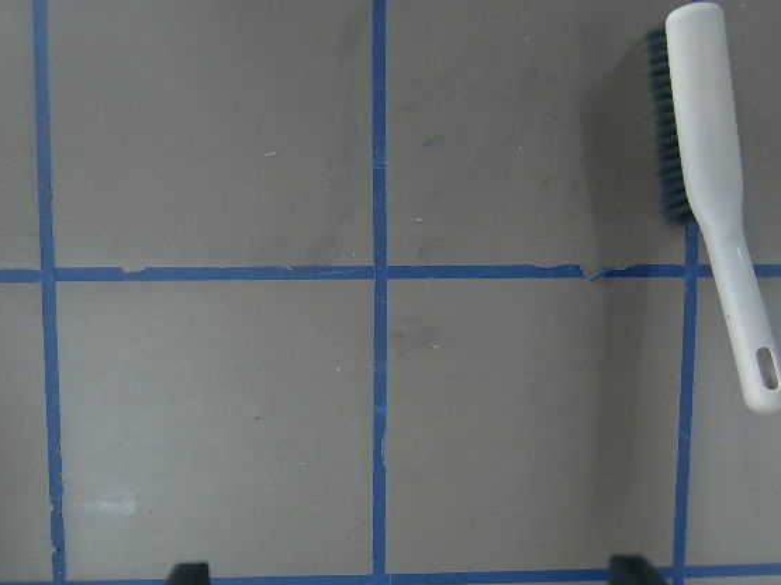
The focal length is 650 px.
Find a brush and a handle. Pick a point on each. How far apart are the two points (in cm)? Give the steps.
Brush: at (700, 162), depth ~ 43.7 cm
Handle: at (763, 380), depth ~ 42.0 cm
Gap across the image ~ 14.9 cm
Depth gap = 43.7 - 42.0 = 1.7 cm
Total distance = sqrt(gap across the image**2 + depth gap**2) = sqrt(14.9**2 + 1.7**2) = 15.0 cm
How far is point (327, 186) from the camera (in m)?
0.480
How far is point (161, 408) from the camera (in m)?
0.490
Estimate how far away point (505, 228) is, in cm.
48.8
